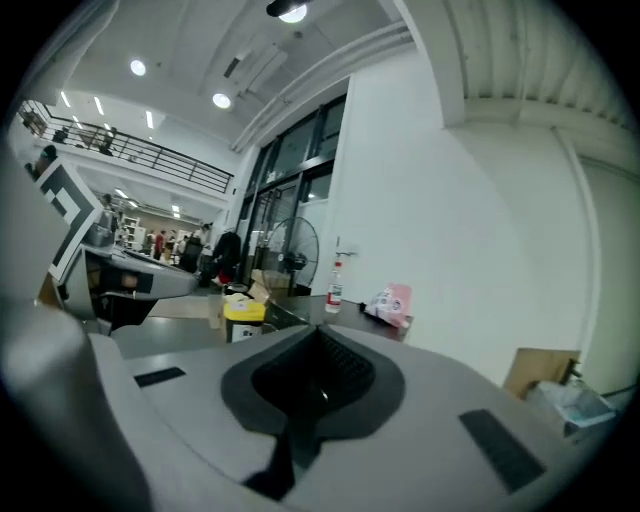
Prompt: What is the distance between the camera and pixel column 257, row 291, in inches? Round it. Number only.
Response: 69

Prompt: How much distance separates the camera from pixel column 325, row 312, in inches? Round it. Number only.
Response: 24

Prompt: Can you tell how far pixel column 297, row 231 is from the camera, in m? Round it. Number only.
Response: 2.25

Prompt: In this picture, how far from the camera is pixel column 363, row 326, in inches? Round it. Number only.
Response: 19

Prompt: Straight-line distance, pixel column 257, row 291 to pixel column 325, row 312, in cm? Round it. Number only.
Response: 141

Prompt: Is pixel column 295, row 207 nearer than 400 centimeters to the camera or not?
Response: Yes

